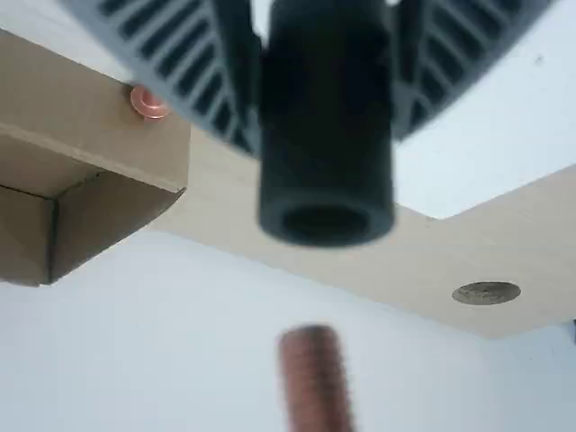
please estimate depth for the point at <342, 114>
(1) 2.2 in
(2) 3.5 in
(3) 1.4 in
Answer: (2) 3.5 in
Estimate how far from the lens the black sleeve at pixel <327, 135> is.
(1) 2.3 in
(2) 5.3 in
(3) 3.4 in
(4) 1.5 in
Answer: (3) 3.4 in
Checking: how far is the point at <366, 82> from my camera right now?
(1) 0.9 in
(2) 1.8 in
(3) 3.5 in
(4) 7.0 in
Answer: (3) 3.5 in
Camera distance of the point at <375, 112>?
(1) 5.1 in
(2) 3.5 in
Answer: (2) 3.5 in
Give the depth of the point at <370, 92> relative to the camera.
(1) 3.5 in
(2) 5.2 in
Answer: (1) 3.5 in
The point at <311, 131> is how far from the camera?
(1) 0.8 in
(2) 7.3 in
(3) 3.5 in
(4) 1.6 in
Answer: (3) 3.5 in
